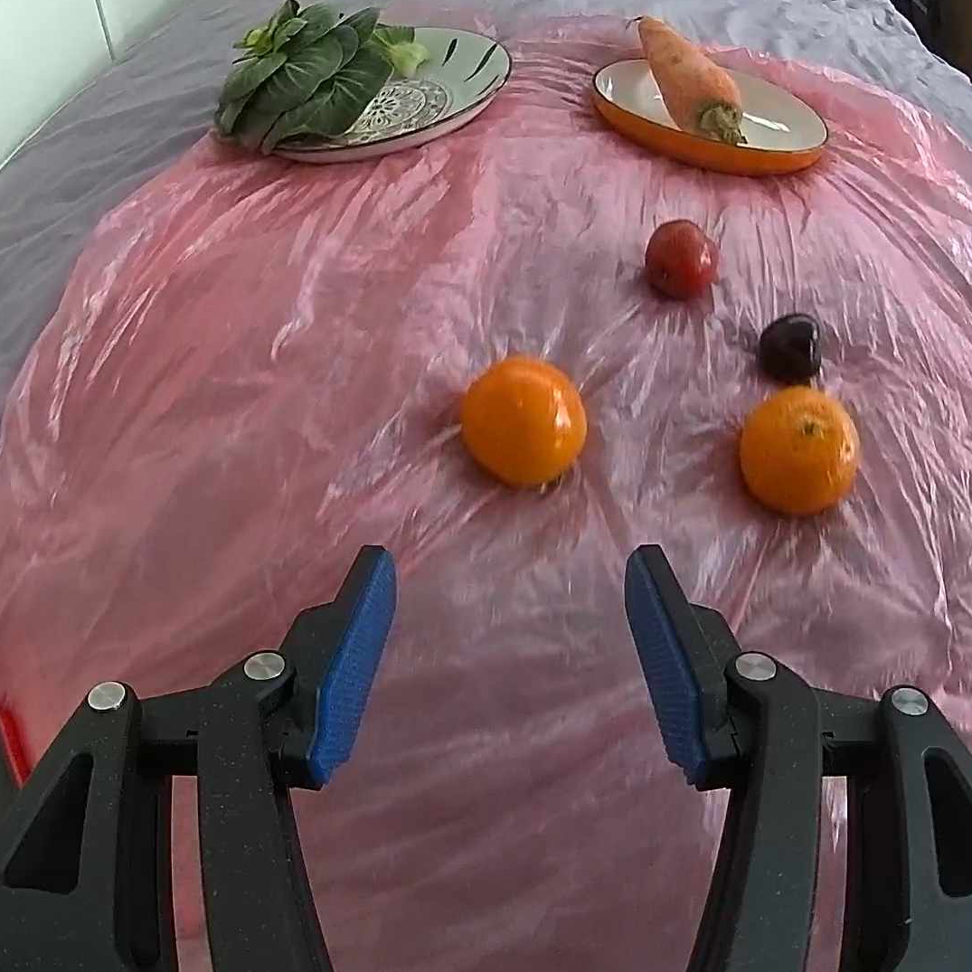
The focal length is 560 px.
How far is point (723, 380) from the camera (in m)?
0.20
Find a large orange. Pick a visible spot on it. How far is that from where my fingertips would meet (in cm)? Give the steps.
Where the fingertips would meet: at (503, 561), depth: about 13.1 cm
Large orange: at (525, 423), depth: about 16.8 cm
Forward = object depth - fingertip depth = 16.8 - 13.1 = 3.7 cm
Right of the fingertips: about 0.7 cm
Down from the fingertips: about -3.3 cm
Distance = sqrt(forward^2 + right^2 + down^2) = sqrt(3.7^2 + 0.7^2 + (-3.3)^2) = 5.0 cm
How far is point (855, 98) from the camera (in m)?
0.34
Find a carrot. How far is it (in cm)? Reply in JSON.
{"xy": [701, 93], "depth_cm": 28.5}
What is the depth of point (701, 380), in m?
0.20
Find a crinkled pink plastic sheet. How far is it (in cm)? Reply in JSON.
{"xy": [233, 403], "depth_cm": 18.2}
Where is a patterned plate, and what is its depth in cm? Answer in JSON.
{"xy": [465, 69], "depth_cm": 36.5}
